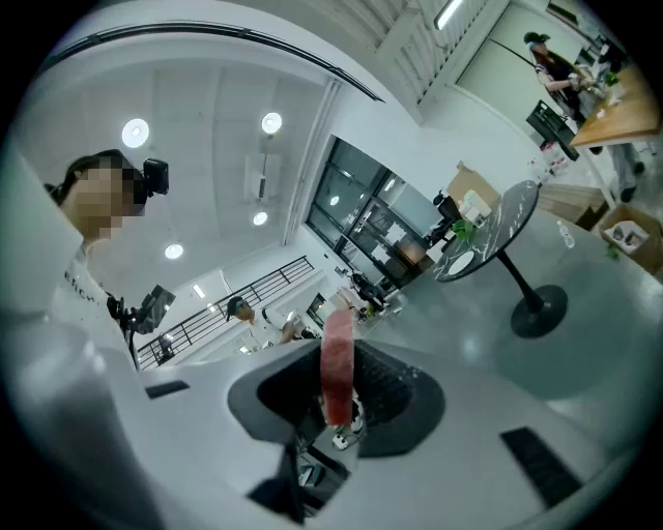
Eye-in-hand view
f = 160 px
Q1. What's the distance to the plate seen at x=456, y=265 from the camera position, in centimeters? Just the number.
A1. 68.7

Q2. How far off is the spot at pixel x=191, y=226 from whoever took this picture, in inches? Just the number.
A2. 139.8

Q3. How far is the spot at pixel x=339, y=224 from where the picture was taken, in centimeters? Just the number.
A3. 553.2

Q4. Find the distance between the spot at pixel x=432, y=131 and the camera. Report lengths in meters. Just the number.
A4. 2.303

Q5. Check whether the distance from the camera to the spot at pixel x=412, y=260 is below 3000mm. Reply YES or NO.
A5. NO.

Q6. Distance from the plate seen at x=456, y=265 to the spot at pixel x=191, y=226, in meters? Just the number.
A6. 5.716

